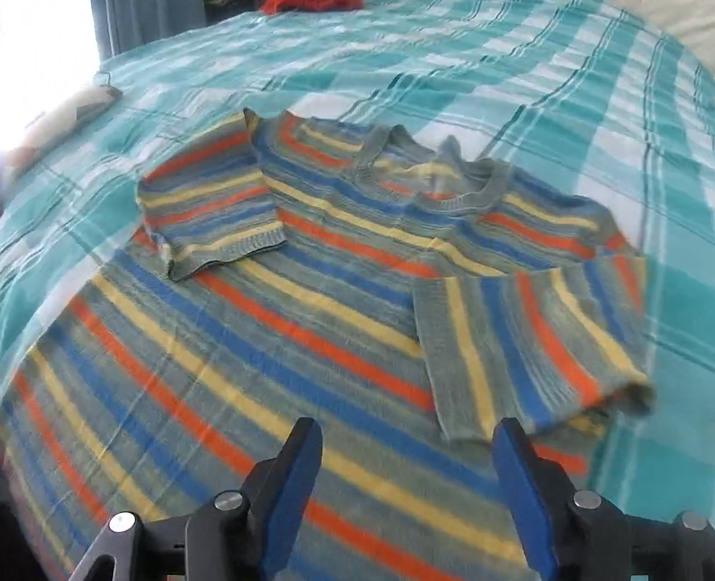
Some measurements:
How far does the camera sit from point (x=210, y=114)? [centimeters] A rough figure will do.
That's 42 centimeters.

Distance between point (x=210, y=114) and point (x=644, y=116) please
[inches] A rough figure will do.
Around 29 inches, point to point.

